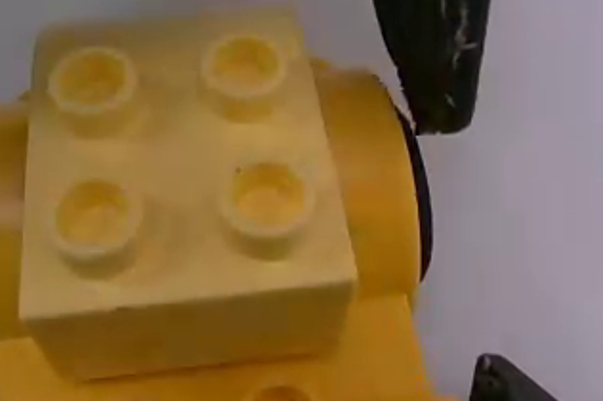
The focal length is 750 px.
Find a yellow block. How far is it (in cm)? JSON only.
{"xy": [186, 239], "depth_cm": 7.6}
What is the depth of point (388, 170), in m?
0.092
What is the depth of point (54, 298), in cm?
7.3
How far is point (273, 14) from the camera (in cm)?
9.3
